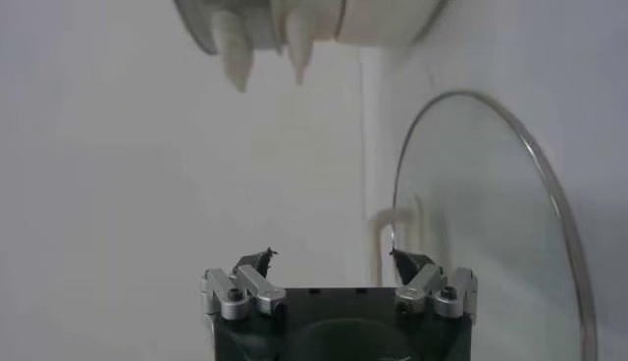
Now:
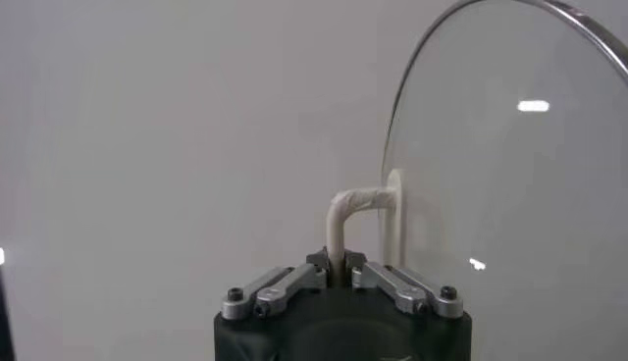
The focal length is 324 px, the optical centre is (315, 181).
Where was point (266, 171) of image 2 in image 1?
[21, 202]
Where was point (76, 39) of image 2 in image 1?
out of view
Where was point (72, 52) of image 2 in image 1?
out of view
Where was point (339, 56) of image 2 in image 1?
[94, 100]
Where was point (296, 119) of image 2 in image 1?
[54, 153]
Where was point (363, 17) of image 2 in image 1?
[115, 70]
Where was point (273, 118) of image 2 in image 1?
[29, 152]
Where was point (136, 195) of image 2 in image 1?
out of view
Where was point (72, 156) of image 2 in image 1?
out of view
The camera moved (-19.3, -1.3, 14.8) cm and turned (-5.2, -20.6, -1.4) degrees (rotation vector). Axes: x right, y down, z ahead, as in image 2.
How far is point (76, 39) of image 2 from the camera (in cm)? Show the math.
In image 1: out of view, so can't triangulate
Estimated depth ≈ 61.3 cm
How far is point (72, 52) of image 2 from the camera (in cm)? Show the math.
In image 1: out of view, so can't triangulate
Estimated depth ≈ 61.8 cm
